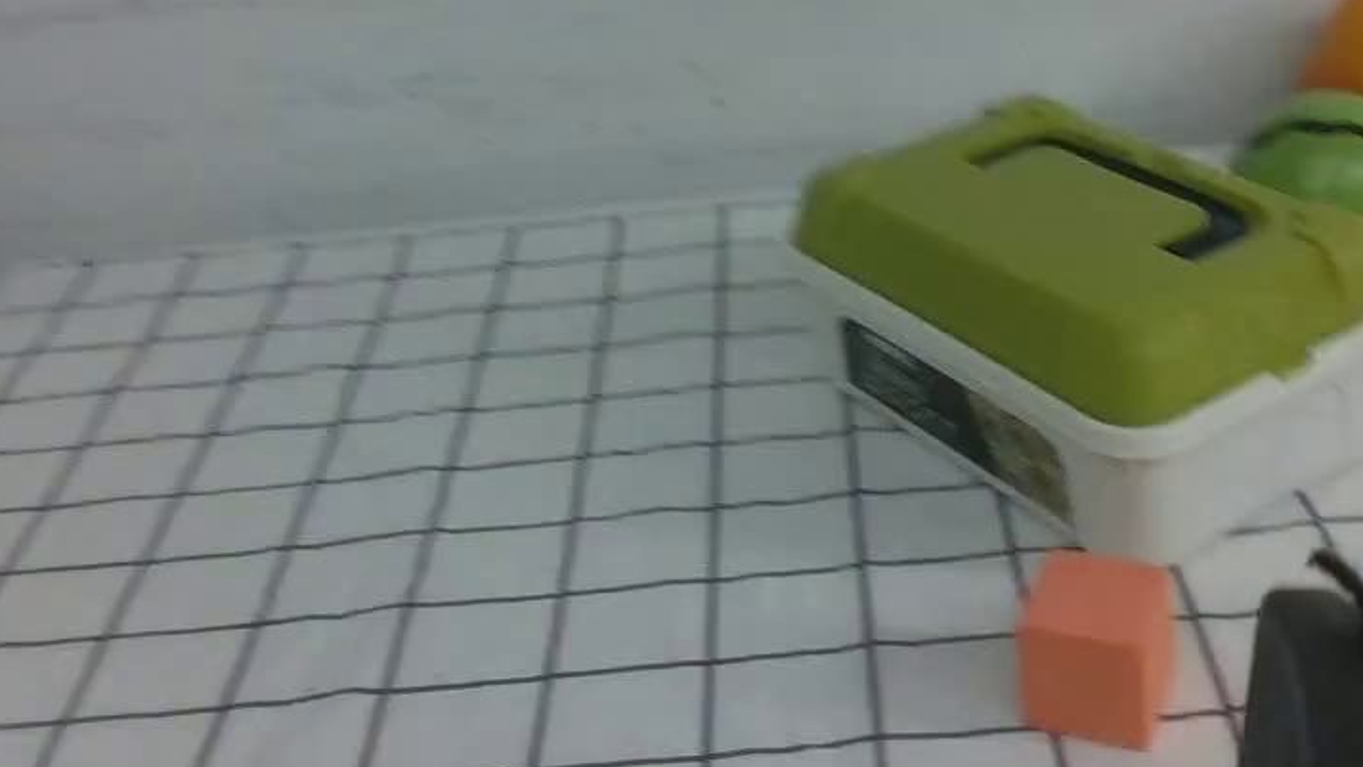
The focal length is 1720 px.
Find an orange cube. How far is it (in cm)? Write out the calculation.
Position in the image: (1100, 603)
Edge pixels: (1081, 737), (1111, 558)
Size in the image = sqrt((1111 - 1081)^2 + (737 - 558)^2) = 181 px
True size ≈ 4.2 cm
Depth = focal length * true size / size in the image = 1720 * 4.2 / 181 = 39.9 cm
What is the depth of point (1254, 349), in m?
0.441
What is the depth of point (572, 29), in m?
0.679
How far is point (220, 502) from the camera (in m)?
0.532
